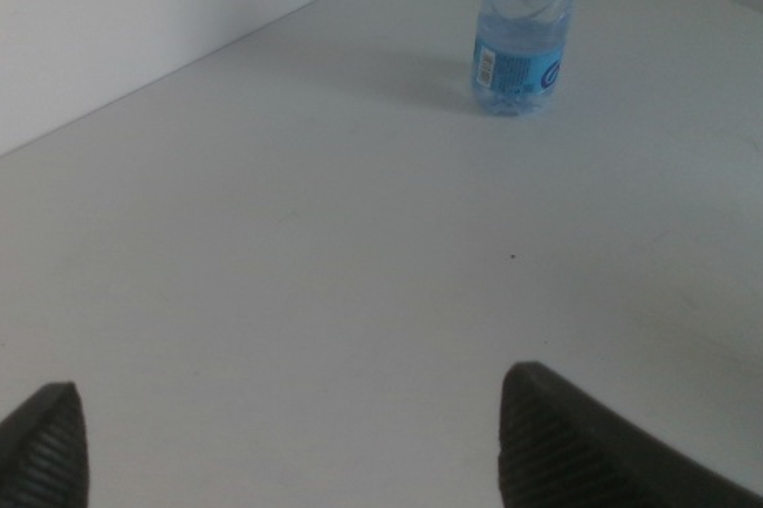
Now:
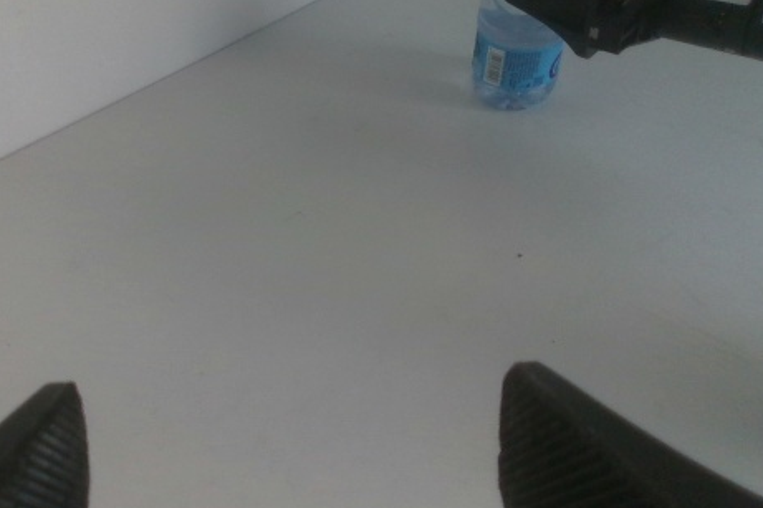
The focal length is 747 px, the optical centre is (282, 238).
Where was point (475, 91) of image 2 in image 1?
[472, 94]
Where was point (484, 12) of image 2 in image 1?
[483, 16]
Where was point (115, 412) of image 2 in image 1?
[110, 412]
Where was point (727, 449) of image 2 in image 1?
[718, 452]
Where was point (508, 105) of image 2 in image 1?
[503, 110]
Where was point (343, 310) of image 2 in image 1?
[339, 311]
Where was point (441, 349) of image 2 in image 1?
[435, 351]
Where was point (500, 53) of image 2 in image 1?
[492, 55]
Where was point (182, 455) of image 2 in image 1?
[178, 456]
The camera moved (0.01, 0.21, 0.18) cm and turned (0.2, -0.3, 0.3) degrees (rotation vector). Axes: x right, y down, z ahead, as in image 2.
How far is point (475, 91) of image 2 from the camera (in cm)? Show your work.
Same point in image 1: (472, 94)
Lens distortion: small
With the camera's turn undone = (472, 94) rotated by (-0.2, 0.3, -0.3) degrees = (475, 96)
Disparity in y = 96 - 91 = 5 px, too small to triangulate
Depth: about 60.3 cm
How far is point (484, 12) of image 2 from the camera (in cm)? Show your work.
Same point in image 1: (483, 16)
Lens distortion: small
With the camera's turn undone = (483, 16) rotated by (-0.2, 0.3, -0.3) degrees = (486, 17)
Disparity in y = 17 - 12 = 5 px, too small to triangulate
Depth: about 55.5 cm
